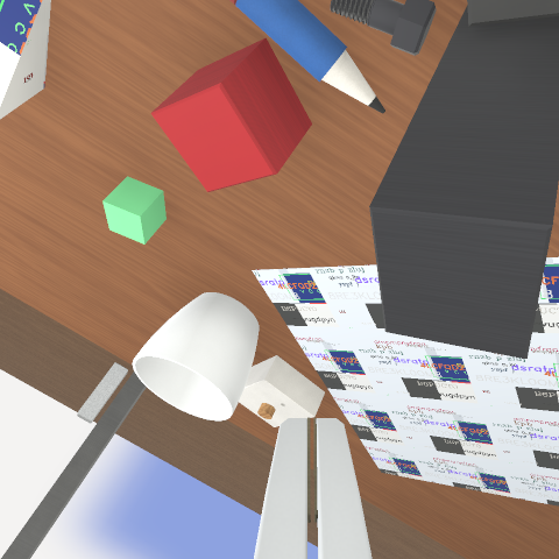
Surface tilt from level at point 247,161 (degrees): 0
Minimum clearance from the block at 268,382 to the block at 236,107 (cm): 21
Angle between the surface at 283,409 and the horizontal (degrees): 0
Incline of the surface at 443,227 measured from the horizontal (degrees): 0
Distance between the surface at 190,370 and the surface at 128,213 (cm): 16
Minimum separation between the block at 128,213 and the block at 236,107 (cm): 9
